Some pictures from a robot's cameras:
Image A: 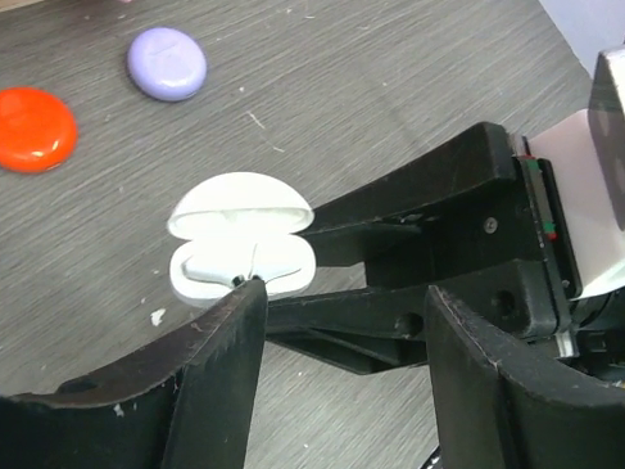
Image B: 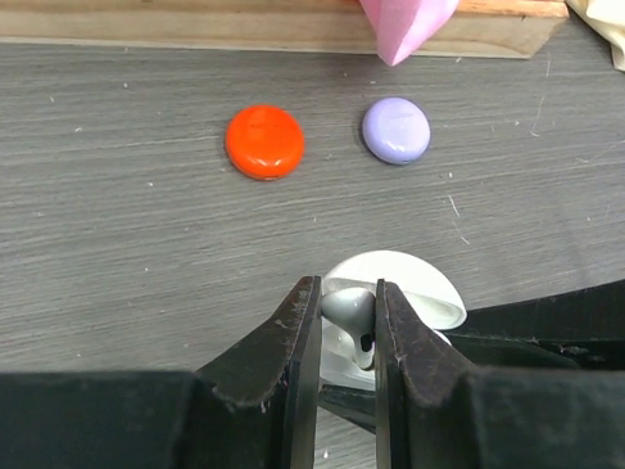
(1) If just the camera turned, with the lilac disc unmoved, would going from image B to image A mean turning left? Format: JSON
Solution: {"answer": "no"}
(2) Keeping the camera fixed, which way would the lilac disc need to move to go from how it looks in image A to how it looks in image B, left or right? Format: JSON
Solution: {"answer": "right"}
